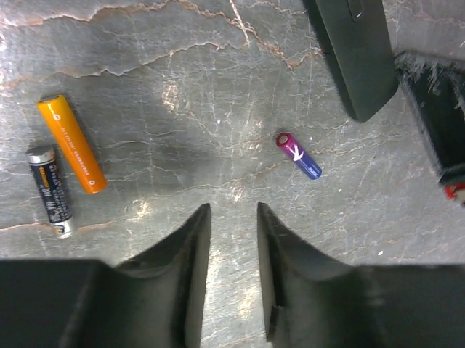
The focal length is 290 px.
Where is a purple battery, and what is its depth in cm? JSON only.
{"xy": [286, 143], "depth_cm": 16.8}
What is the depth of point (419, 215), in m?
0.315
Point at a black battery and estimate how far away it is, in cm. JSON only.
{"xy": [41, 156], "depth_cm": 11.1}
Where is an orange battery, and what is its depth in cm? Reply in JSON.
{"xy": [55, 110], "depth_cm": 10.7}
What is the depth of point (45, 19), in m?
0.101
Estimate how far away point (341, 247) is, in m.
0.267
